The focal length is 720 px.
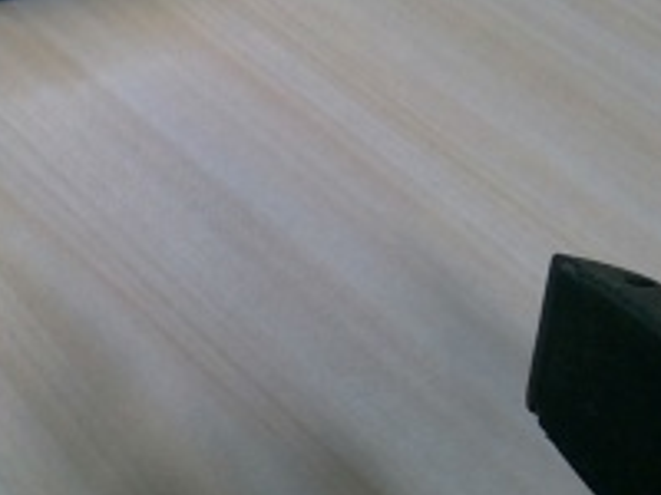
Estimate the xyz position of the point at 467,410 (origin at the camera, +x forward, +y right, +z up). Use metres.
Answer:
(0.145, 0.025, -0.031)

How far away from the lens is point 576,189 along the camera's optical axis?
6.76 inches

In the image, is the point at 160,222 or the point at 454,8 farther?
the point at 454,8

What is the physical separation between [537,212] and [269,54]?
0.070 metres

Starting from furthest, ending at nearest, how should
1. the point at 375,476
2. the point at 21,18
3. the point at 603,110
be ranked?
1. the point at 603,110
2. the point at 21,18
3. the point at 375,476

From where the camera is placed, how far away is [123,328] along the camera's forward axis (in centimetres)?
13.7

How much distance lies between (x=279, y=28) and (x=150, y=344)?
8.5cm

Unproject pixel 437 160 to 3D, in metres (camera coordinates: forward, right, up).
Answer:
(0.168, 0.023, 0.020)

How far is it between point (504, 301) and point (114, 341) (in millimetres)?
80

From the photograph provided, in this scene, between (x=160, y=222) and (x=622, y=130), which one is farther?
(x=622, y=130)

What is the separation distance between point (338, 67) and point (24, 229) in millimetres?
83

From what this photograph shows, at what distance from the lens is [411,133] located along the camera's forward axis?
0.169 metres

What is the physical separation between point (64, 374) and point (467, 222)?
3.54 inches

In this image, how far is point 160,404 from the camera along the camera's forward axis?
0.436 feet

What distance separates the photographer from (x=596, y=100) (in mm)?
184

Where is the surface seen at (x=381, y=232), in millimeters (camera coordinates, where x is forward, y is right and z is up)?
(157, 10, 3)

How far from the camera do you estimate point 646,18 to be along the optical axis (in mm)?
199

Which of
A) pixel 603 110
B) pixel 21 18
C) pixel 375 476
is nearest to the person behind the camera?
pixel 375 476

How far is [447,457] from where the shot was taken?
140mm

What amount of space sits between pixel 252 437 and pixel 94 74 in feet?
0.293

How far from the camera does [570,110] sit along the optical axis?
0.595 feet

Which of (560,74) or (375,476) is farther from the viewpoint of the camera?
(560,74)

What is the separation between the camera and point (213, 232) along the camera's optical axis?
150mm
